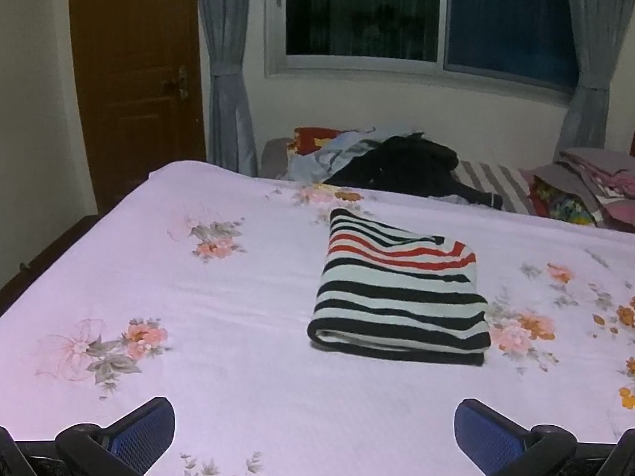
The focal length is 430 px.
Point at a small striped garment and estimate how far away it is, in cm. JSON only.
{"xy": [397, 292], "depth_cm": 54.3}
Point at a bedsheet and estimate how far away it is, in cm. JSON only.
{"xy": [188, 294], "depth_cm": 58.7}
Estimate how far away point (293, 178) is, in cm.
154.1
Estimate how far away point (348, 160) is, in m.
1.524
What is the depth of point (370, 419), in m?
0.429
